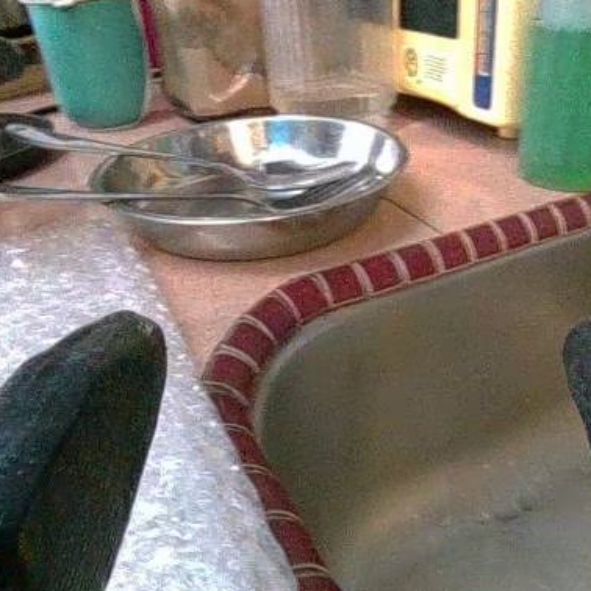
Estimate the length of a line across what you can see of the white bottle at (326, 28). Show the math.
True span ~ 8.9 cm
Edges: (263, 28), (393, 28)
Span in the image = 393 - 263 = 130 px
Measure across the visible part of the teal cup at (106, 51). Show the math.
True span ~ 7.8 cm
Edges: (46, 67), (144, 42)
Span in the image = sqrt((144 - 46)**2 + (67 - 42)**2) = 101 px
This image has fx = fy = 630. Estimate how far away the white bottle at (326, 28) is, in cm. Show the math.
Depth = focal length * true span / span in the image = 630 * 8.9 / 130 = 43.1 cm
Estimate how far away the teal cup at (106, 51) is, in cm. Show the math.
Depth = focal length * true span / span in the image = 630 * 7.8 / 101 = 48.7 cm
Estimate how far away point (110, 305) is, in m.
0.23
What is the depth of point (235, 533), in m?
0.13
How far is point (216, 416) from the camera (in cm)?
17.4
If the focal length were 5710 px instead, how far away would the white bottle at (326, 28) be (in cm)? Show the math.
Depth = focal length * true span / span in the image = 5710 * 8.9 / 130 = 390.9 cm
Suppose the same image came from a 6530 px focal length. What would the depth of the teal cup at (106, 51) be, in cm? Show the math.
Depth = focal length * true span / span in the image = 6530 * 7.8 / 101 = 504.3 cm
